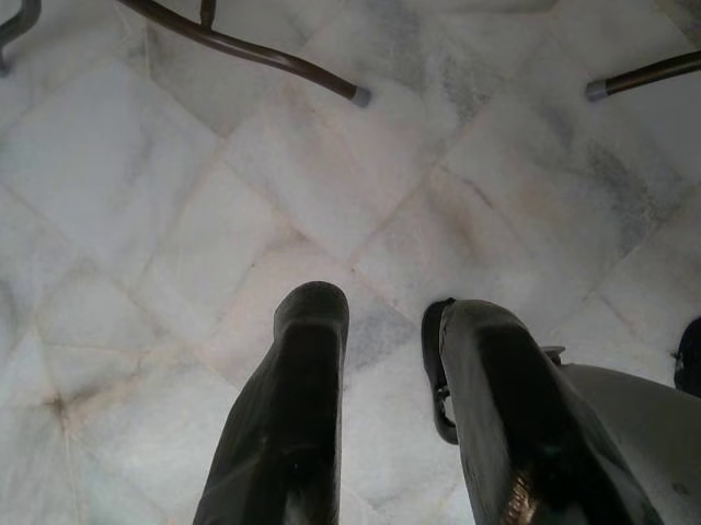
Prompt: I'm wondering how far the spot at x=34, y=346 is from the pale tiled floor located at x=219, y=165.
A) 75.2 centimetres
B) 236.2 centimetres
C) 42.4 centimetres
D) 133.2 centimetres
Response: C

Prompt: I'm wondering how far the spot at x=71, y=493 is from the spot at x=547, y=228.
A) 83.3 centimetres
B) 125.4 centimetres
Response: A

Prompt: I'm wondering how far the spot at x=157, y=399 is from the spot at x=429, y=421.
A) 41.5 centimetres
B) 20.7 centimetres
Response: A

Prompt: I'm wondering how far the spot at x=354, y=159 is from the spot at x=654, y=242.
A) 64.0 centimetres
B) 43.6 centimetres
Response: B

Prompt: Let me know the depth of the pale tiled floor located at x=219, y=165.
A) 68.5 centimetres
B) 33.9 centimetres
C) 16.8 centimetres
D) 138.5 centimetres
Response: A

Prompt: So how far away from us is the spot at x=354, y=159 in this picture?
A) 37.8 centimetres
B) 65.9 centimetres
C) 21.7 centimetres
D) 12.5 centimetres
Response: B

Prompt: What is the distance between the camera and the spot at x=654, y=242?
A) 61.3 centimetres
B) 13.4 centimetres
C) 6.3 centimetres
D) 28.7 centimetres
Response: A

